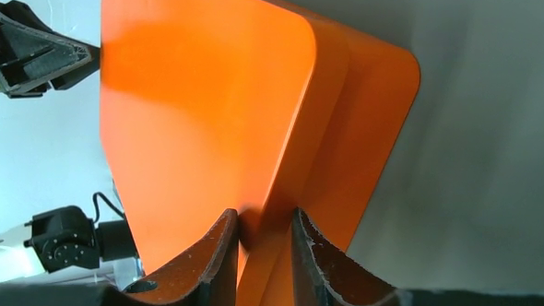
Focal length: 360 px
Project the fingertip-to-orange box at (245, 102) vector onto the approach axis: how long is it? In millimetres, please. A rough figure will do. Approx. 25mm.
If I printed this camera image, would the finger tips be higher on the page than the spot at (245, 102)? No.
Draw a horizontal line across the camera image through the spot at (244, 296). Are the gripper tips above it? Yes.
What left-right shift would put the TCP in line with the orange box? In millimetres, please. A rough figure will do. Left: 7mm.
